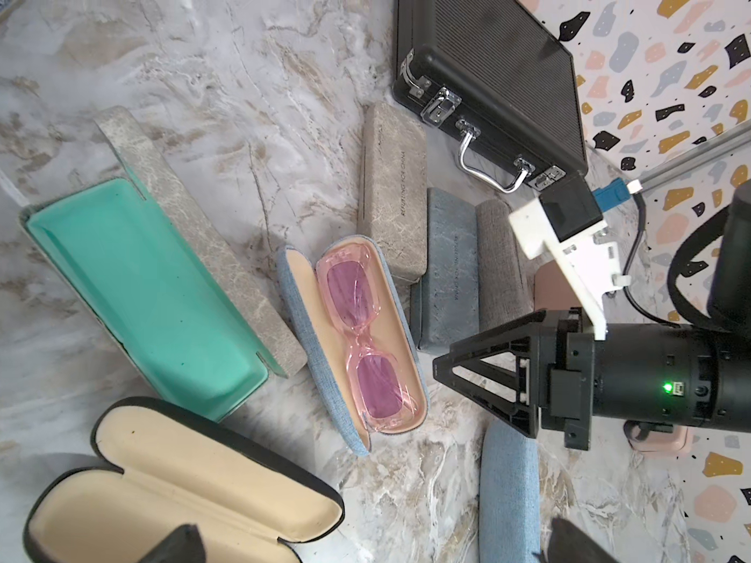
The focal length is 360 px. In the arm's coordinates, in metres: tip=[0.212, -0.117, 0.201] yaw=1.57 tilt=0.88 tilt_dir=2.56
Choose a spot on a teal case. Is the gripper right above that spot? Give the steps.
Teal case: at (109, 240)
Where the gripper would land: (223, 470)
Gap right in the image ~ -0.082 m
Gap up in the image ~ 0.138 m
Image right, in the arm's axes = (cos(yaw), sin(yaw)) = (cos(1.57), sin(1.57)) = (0.001, 1.000)
Image up, in the arm's axes = (-sin(yaw), cos(yaw)) = (-1.000, 0.001)
Move = gap right * image right + gap up * image up = -0.082 * (0.001, 1.000) + 0.138 * (-1.000, 0.001) = (-0.138, -0.082) m
New position = tip + move = (0.212, -0.117) + (-0.138, -0.082) = (0.074, -0.199) m
Distance to move = sqrt((-0.138)**2 + (-0.082)**2) = 0.161 m
Lined up (within 0.02 m)? 0.161 >= 0.02, so no
